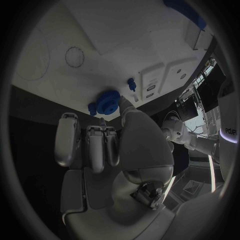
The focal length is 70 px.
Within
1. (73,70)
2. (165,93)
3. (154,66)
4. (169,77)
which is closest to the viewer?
(73,70)

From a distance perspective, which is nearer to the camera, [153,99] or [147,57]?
[147,57]

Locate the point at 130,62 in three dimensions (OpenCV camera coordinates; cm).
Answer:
(1.9, -7.0, 8.9)

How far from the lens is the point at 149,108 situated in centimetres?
36.7

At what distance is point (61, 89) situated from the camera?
3.16 inches

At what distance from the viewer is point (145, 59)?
8.8cm

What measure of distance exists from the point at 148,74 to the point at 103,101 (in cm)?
9.5

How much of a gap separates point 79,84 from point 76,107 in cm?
6.1

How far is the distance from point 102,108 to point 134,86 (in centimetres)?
7.5

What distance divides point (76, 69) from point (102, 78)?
0.139 ft

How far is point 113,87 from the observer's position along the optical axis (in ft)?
0.417

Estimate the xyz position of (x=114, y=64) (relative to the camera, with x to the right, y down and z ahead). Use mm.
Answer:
(-6, -64, 85)

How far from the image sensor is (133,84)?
117 mm

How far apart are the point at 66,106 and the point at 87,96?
0.172 feet

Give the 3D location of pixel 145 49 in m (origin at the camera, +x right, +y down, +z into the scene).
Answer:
(0.038, -0.081, 0.071)

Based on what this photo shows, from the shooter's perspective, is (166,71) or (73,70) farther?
(166,71)

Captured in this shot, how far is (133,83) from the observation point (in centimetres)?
11.7

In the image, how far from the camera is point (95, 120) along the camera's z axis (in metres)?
0.253

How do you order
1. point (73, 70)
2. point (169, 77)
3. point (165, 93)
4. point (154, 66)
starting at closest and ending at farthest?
point (73, 70) < point (154, 66) < point (169, 77) < point (165, 93)

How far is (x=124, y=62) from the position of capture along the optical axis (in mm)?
85

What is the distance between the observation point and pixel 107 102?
0.134m

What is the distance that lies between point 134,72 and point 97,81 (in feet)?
0.219

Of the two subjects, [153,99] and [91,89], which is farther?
[153,99]
